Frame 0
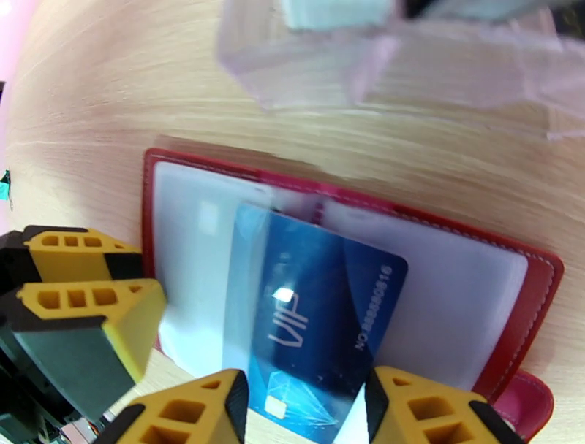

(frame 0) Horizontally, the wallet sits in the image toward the right.
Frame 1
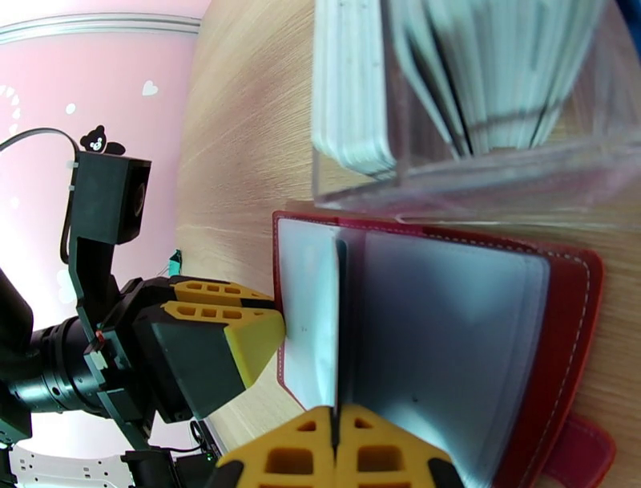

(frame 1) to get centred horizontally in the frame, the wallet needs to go left.
